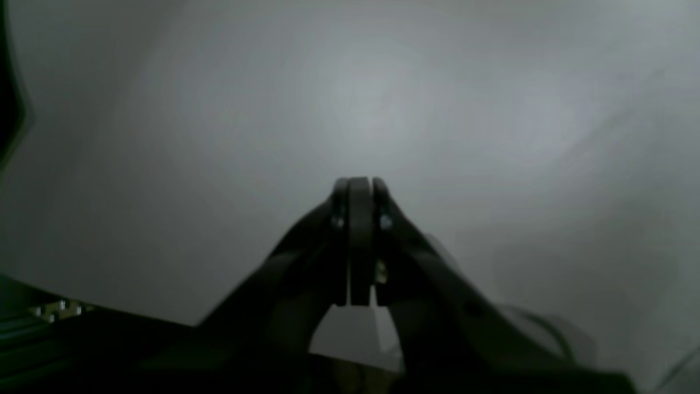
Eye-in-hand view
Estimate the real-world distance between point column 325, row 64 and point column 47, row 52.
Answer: 31.3cm
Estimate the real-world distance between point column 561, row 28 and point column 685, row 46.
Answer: 5.5cm
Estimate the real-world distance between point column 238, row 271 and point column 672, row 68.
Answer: 27.7cm
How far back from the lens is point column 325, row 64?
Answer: 20.2cm
